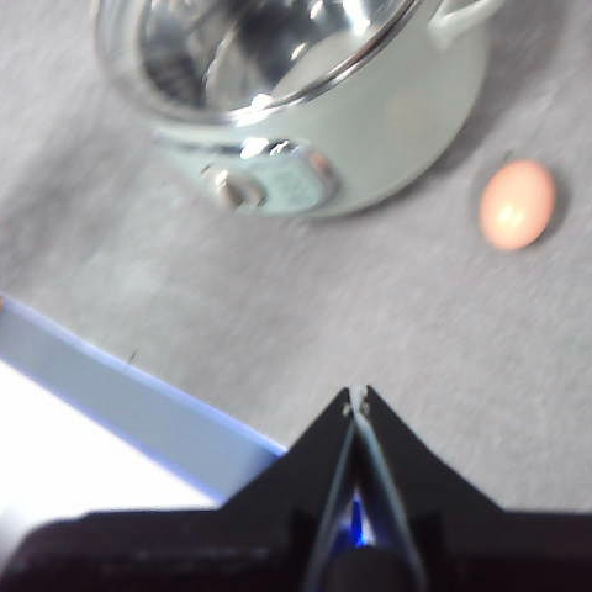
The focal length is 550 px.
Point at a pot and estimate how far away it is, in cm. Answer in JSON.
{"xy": [361, 111], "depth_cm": 31.4}
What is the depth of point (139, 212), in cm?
49.8
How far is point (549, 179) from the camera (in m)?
0.353
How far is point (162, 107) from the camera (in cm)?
34.5
